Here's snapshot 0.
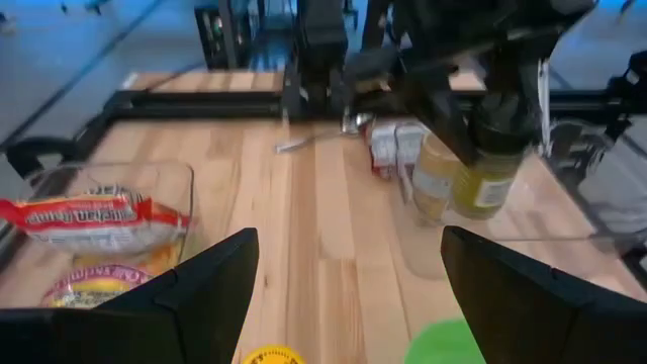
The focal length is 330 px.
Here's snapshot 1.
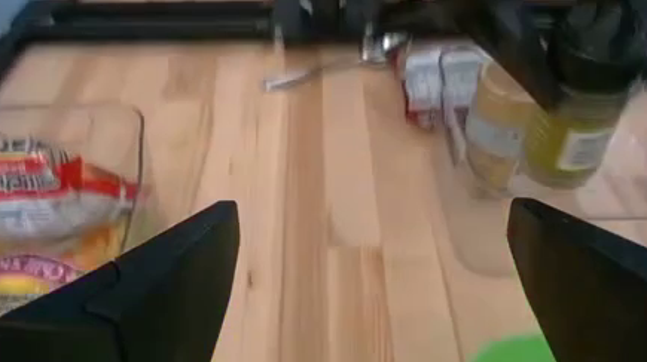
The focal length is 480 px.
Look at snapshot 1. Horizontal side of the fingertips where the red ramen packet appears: left
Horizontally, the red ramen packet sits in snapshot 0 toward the left.
